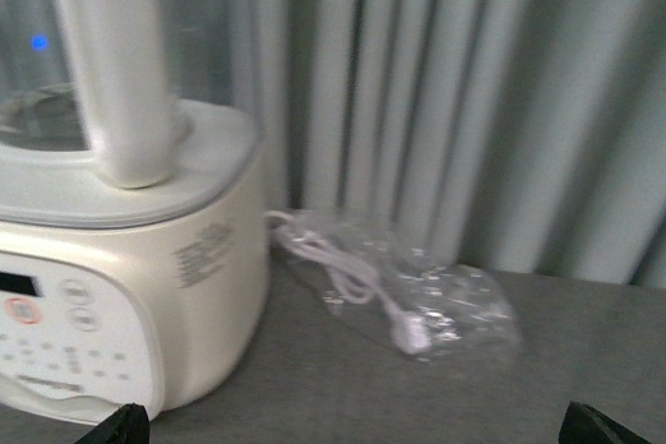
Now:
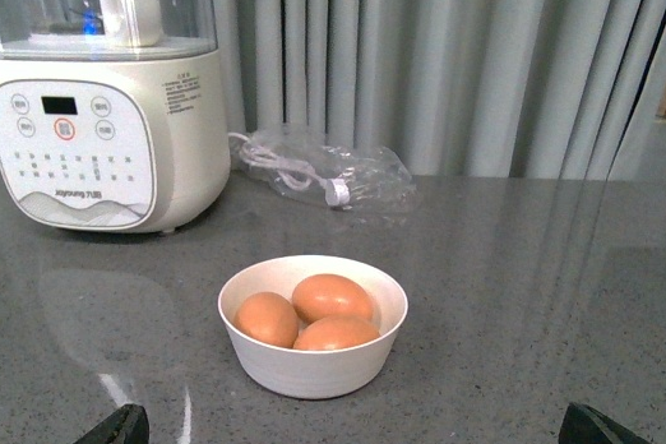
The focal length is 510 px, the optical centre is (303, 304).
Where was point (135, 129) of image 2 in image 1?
[131, 323]
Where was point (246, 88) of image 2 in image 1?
[293, 148]
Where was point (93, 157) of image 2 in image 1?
[68, 348]
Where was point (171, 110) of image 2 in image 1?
[186, 282]
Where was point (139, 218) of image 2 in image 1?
hidden
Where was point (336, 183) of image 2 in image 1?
[410, 322]
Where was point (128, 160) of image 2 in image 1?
[120, 356]
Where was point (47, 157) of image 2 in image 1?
[1, 338]
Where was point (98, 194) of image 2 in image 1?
[78, 388]
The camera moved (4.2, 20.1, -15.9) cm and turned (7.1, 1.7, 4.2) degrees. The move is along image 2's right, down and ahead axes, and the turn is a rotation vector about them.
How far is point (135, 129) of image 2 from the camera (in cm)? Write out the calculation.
Match in image 1: (131, 323)
Lens distortion: small
Corrected for the turn = (131, 323) rotated by (-7.1, -1.7, -4.2) degrees = (116, 401)
Disparity in y = 401 - 129 = 272 px
Pixels from centre = 401 - 304 = 97 px
Depth = (focal length * move down - pixels from centre * move ahead) / disparity = (510 * 20.1 - 97 * (-15.9)) / 272 = (10251 - (-1542.3)) / 272 = 11793.3 / 272 = 43.4 cm
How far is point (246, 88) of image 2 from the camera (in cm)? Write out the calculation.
Match in image 1: (293, 148)
Lens distortion: small
Corrected for the turn = (293, 148) rotated by (-7.1, -1.7, -4.2) degrees = (270, 216)
Disparity in y = 216 - 88 = 128 px
Pixels from centre = 216 - 304 = -88 px
Depth = (focal length * move down - pixels from centre * move ahead) / disparity = (510 * 20.1 - (-88) * (-15.9)) / 128 = (10251 - 1399.2) / 128 = 8851.8 / 128 = 69.2 cm
